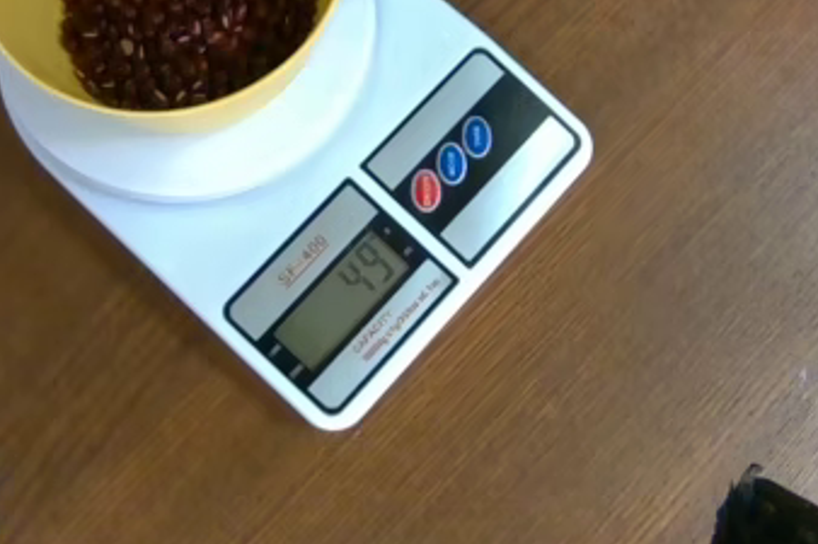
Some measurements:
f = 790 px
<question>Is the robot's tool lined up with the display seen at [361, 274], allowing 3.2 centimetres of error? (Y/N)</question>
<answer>N</answer>
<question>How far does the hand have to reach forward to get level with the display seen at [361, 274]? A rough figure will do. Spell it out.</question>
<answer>eighteen centimetres</answer>
